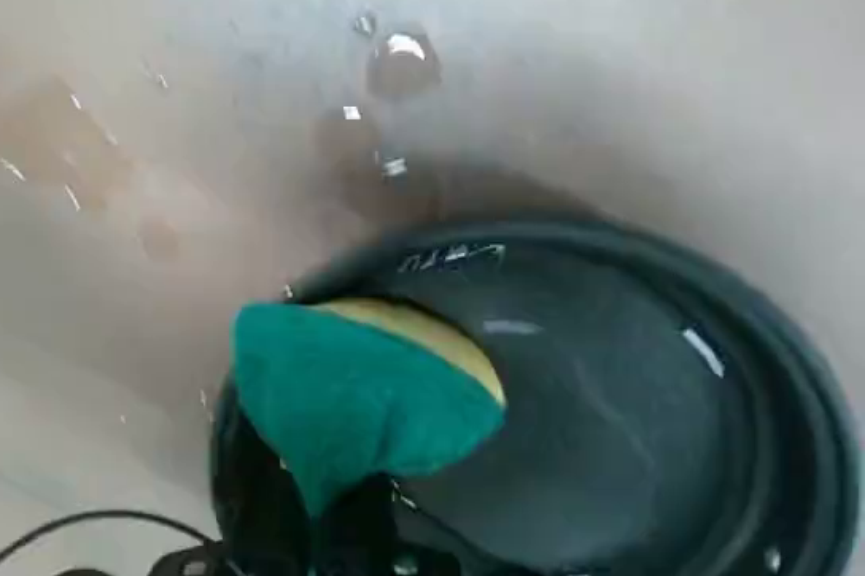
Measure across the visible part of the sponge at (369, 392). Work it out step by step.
Real size ≈ 4.3 cm
Endpoints: (334, 303), (402, 474)
Size in pixels = √((402 - 334)² + (474 - 303)²) = 184 px
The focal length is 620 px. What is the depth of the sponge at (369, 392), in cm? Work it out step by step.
Distance = focal length × real size / size in pixels = 620 × 4.3 / 184 = 14.5 cm
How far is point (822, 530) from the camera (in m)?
0.149
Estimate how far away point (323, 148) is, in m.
0.163
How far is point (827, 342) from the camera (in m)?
0.156
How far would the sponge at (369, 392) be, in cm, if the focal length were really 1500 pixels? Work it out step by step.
Distance = focal length × real size / size in pixels = 1500 × 4.3 / 184 = 35.1 cm
